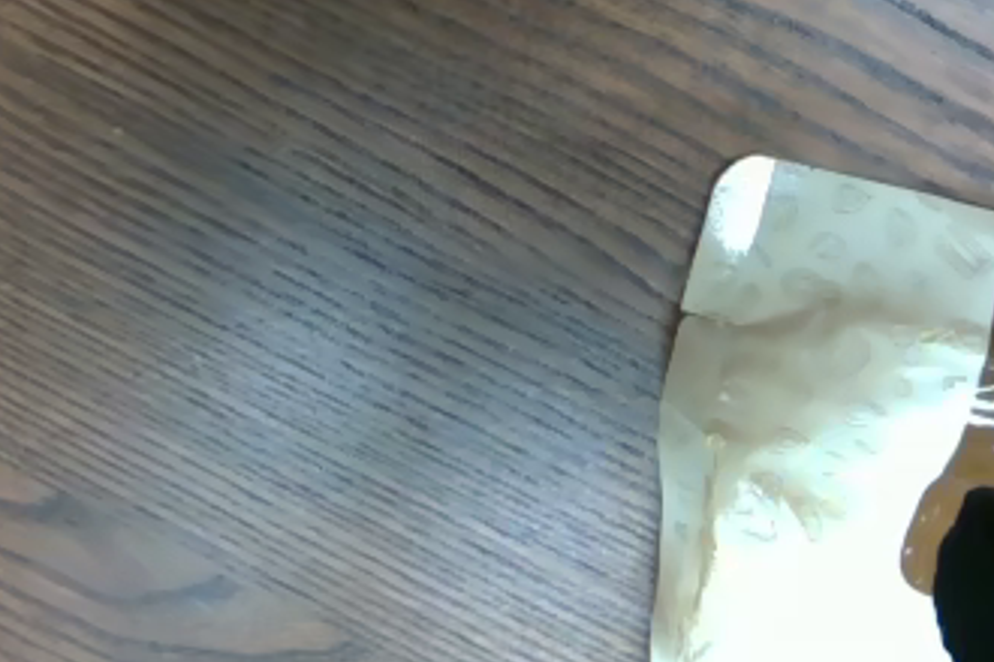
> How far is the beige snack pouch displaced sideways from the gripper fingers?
Right: 8.4 cm
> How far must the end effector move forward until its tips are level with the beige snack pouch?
6.1 cm
